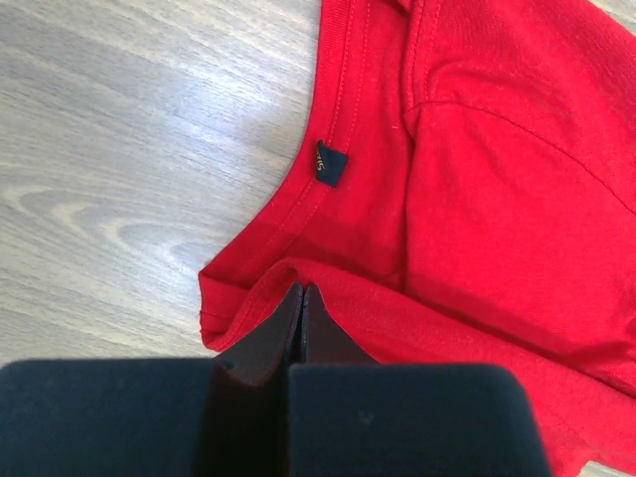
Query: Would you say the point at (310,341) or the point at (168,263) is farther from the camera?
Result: The point at (168,263).
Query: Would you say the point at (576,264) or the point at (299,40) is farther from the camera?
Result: The point at (576,264).
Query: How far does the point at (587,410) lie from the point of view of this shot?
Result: 22.4 cm.
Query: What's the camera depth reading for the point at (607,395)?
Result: 22.4 cm.
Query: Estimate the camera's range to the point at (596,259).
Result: 21.3 cm.
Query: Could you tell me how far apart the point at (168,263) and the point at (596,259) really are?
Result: 22.9 cm.
